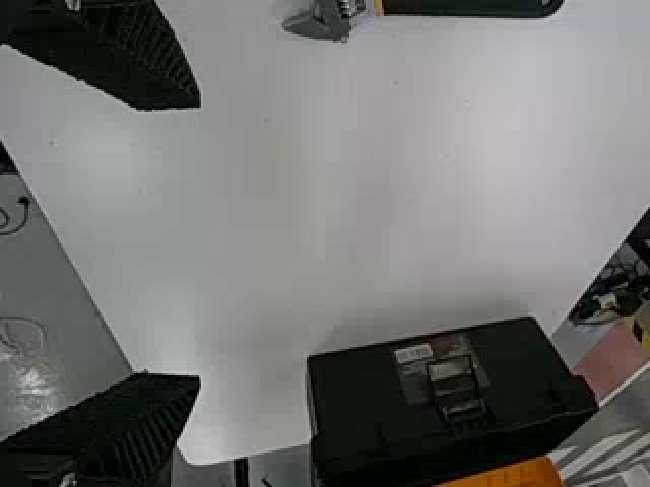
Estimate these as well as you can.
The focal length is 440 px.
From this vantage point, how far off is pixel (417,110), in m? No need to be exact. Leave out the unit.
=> 0.33
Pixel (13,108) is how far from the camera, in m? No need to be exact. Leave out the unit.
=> 0.28
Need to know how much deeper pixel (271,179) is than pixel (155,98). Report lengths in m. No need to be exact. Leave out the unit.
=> 0.18
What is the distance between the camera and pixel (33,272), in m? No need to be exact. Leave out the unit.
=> 1.36
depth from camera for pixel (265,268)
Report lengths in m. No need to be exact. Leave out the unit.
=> 0.43
